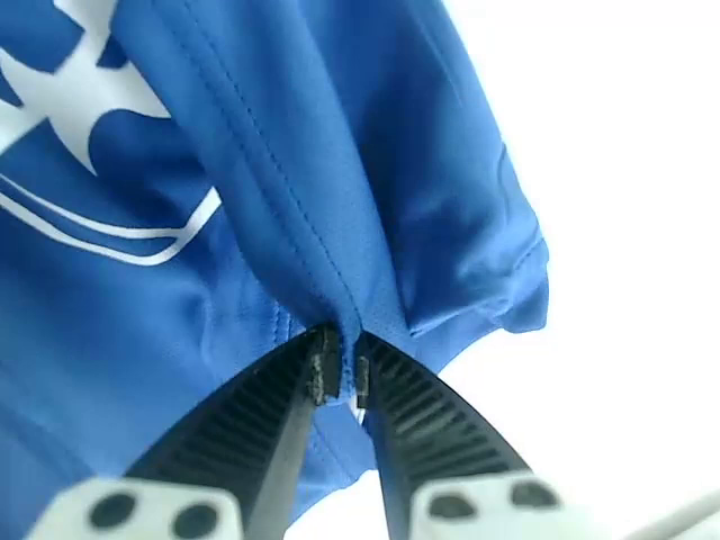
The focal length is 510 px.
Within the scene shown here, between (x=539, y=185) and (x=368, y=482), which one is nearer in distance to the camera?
(x=539, y=185)

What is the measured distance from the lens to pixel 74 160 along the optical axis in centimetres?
13.8

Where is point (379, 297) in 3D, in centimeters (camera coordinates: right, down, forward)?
(0.3, 0.8, 15.4)

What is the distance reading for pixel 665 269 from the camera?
175 millimetres

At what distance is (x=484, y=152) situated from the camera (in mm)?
146

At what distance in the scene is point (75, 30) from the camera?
0.430 ft

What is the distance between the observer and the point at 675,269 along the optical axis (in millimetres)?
175

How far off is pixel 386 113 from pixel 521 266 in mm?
63

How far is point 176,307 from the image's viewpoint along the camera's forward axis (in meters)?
0.155

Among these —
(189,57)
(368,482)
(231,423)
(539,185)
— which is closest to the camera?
(231,423)

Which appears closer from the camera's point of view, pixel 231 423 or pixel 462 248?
pixel 231 423

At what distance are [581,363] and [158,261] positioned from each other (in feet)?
0.485

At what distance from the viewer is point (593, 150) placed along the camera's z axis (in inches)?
6.33

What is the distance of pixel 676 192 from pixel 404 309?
0.320ft

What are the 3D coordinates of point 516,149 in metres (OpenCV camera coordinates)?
(0.046, -0.038, 0.159)

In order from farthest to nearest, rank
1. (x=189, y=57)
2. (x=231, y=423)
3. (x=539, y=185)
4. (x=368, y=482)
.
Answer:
(x=368, y=482) > (x=539, y=185) > (x=189, y=57) > (x=231, y=423)

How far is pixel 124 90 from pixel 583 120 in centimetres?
13.4

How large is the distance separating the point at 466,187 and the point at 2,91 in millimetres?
125

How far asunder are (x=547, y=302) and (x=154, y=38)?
0.142 metres

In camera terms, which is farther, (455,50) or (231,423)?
(455,50)

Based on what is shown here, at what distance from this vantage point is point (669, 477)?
202 mm

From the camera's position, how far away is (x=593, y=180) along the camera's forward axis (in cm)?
16.4

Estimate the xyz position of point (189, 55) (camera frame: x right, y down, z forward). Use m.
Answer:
(-0.047, -0.056, 0.133)
